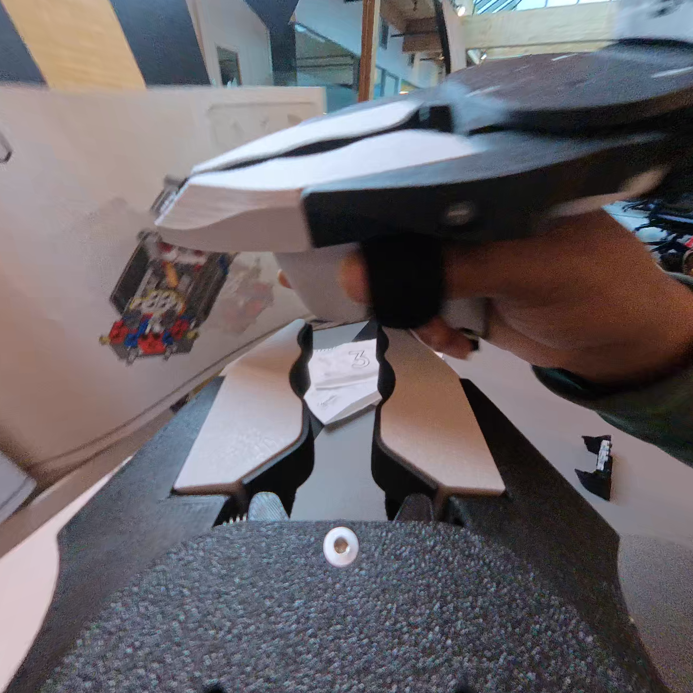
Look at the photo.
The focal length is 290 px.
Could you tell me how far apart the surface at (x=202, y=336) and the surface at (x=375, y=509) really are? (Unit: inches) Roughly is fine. 9 inches
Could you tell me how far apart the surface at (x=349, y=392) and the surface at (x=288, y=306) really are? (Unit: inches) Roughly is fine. 8 inches
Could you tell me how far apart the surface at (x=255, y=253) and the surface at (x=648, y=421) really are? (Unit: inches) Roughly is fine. 8 inches
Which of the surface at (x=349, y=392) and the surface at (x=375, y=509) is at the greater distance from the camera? the surface at (x=349, y=392)
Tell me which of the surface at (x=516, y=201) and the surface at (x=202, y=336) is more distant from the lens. the surface at (x=202, y=336)
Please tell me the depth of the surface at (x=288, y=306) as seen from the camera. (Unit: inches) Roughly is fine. 8 inches
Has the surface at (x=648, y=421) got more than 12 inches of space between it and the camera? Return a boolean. false
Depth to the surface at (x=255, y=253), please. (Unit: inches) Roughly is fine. 7 inches
